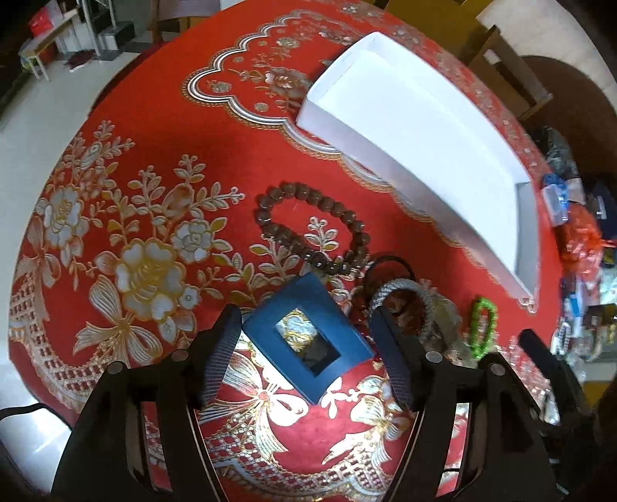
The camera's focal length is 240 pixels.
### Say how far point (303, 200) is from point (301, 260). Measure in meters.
0.041 m.

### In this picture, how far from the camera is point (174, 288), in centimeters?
12.9 cm.

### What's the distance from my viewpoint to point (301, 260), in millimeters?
153 mm.

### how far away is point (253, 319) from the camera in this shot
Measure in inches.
4.6 in.

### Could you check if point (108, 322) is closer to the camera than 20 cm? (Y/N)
Y.

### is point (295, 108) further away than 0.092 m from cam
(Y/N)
Y.

